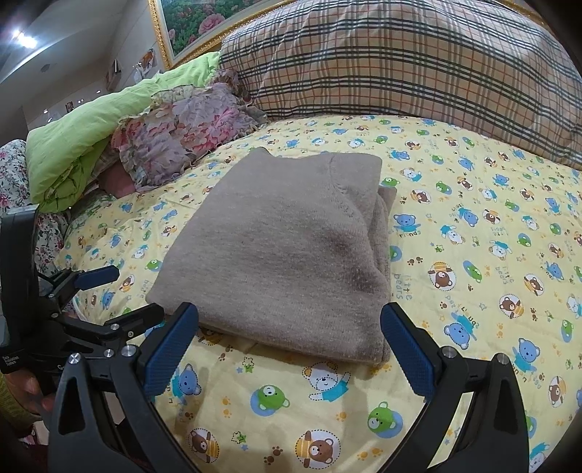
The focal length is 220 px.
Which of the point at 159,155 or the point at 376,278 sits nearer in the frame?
the point at 376,278

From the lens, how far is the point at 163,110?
470 millimetres

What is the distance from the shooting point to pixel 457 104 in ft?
1.043

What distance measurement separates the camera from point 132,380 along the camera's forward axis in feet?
0.160

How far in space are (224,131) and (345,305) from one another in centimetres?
59.3

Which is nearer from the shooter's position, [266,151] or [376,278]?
[376,278]

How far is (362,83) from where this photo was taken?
16.38 inches

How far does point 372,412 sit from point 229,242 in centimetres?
18.4

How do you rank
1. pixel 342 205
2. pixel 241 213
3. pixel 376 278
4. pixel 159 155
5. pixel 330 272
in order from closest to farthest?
1. pixel 376 278
2. pixel 330 272
3. pixel 342 205
4. pixel 241 213
5. pixel 159 155

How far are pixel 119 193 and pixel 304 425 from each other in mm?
692

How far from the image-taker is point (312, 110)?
0.538 metres

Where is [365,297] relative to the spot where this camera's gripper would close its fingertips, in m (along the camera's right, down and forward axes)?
(0.052, 0.003, 0.019)

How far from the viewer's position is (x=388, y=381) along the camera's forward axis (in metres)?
0.128

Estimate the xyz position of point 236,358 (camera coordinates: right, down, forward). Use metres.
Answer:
(-0.043, 0.097, 0.163)

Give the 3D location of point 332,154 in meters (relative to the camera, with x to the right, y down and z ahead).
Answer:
(0.061, -0.122, 0.298)

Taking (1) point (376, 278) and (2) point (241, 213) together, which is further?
(2) point (241, 213)

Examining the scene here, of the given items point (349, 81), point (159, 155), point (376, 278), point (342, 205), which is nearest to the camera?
point (376, 278)

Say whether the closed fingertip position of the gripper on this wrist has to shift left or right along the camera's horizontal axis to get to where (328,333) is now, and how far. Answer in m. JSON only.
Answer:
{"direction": "right", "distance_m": 0.025}

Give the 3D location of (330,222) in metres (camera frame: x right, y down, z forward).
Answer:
(0.033, -0.014, 0.178)

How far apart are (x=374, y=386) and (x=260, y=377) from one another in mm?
86

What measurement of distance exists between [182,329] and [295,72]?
620 mm

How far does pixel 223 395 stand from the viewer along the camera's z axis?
0.140 metres

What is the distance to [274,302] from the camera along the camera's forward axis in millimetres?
161

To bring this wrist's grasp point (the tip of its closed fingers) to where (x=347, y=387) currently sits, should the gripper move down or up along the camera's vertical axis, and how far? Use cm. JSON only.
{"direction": "down", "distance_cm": 6.9}

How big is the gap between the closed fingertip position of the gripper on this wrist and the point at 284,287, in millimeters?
42

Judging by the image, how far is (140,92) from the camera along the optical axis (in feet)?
1.403

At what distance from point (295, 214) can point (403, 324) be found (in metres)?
0.133
